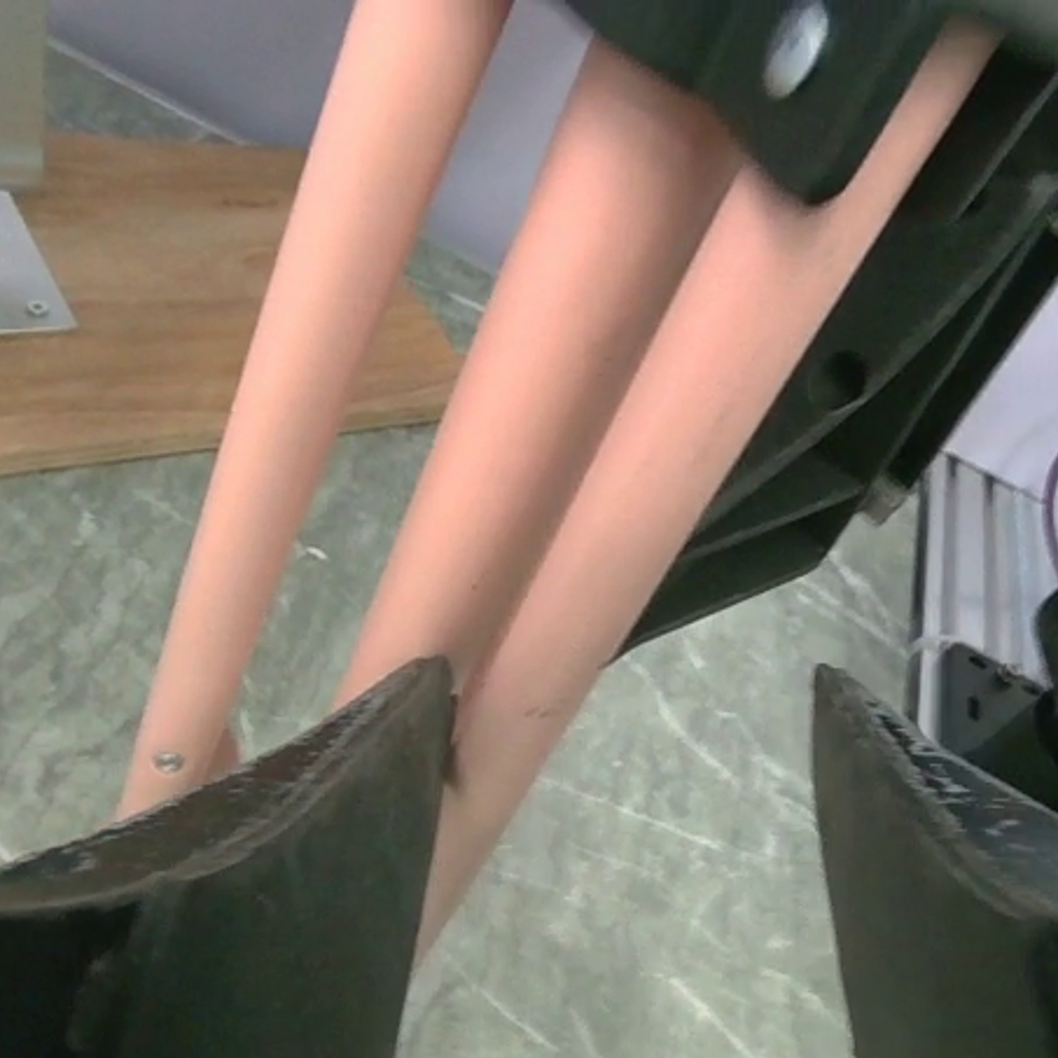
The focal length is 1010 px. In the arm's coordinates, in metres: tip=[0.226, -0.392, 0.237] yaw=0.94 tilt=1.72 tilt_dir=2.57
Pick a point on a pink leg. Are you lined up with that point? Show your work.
Pink leg: pixel (783, 251)
Spot straight below the gripper: below the image
Offset right in the image ≈ -0.014 m
Offset up in the image ≈ -0.019 m (measured parallel to the ground, though from here the point appears above the landing spot)
Image right, in the arm's axes = (cos(yaw), sin(yaw)) = (cos(0.94), sin(0.94)) = (0.590, 0.808)
Image up, in the arm's axes = (-sin(yaw), cos(yaw)) = (-0.808, 0.590)
Move = offset right * image right + offset up * image up = -0.014 * (0.590, 0.808) + (-0.019) * (-0.808, 0.590) = (0.007, -0.023) m
Goal = tip + move = (0.226, -0.392) + (0.007, -0.023) = (0.233, -0.415) m
Length of the move = sqrt(0.007^2 + (-0.023)^2) = 0.024 m
Lined up (within 0.02 m)? 0.024 >= 0.02, so no
